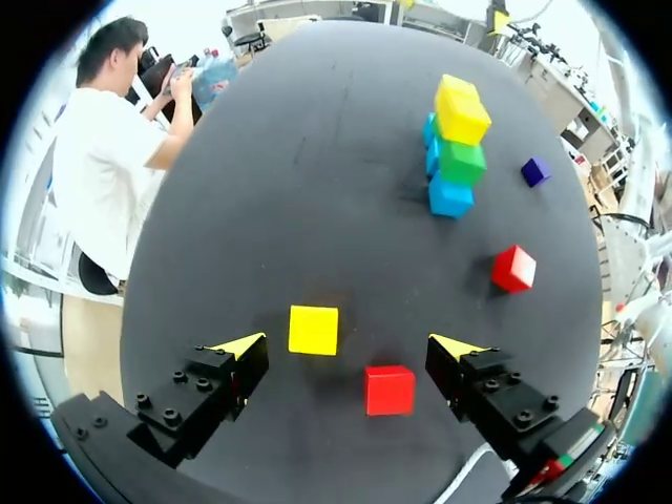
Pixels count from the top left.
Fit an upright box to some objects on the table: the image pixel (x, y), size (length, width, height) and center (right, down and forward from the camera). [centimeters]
red cube: [515, 269]; [3.6, 3.3, 3.0]; [16.0, 1.8, 15.3] cm

